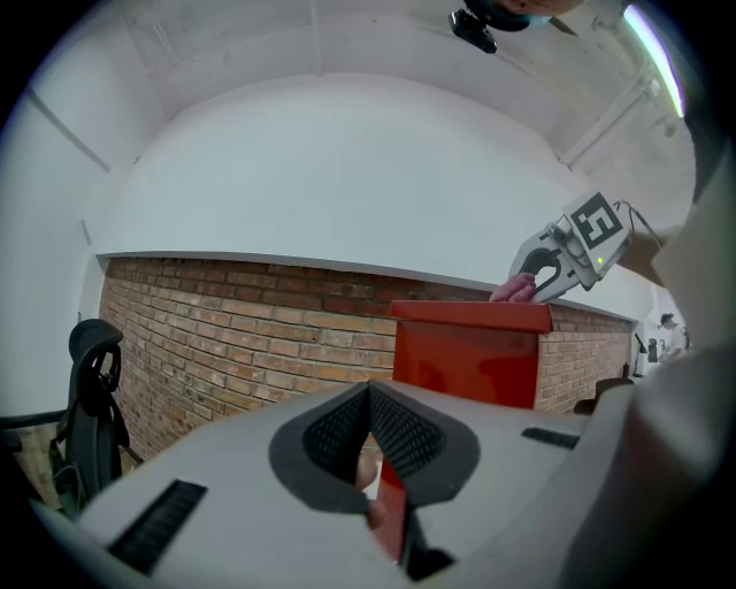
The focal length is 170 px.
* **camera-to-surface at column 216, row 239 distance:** 48.0 centimetres
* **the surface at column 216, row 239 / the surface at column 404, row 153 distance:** 78.4 centimetres
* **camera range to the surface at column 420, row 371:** 20.9 centimetres
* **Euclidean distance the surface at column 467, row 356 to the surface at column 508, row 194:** 85.6 centimetres
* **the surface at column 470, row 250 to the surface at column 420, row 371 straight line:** 48.8 centimetres
